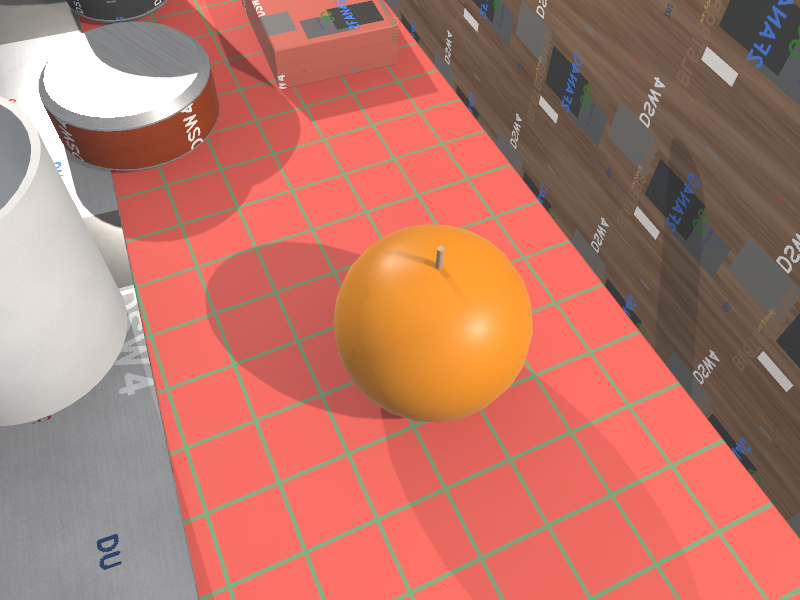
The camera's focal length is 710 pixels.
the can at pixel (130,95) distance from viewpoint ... 13.7 in
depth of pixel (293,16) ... 16.0 in
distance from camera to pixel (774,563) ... 10.4 in
